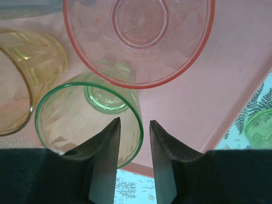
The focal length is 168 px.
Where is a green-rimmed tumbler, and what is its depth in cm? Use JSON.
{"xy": [85, 114], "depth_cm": 21.6}
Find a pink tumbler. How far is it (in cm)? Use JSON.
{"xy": [140, 38], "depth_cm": 18.1}
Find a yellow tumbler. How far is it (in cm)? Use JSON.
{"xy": [26, 72], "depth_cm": 11.0}
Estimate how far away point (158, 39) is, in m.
0.181
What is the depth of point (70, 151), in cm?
7.5
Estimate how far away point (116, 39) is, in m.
0.182
